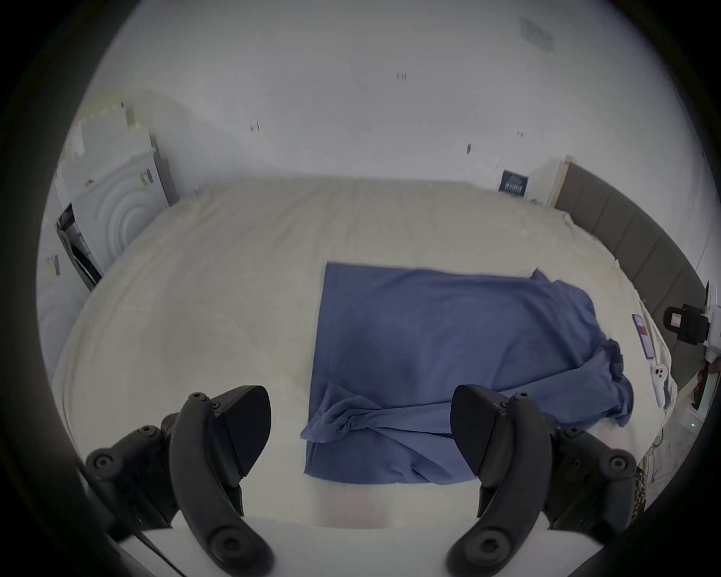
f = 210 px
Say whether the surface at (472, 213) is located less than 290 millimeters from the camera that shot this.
no
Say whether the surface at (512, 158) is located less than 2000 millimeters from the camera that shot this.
yes
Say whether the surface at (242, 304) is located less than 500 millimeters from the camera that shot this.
yes
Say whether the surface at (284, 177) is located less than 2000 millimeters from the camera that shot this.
yes
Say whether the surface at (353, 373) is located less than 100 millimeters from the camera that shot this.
no
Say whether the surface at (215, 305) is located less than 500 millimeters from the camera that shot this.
yes
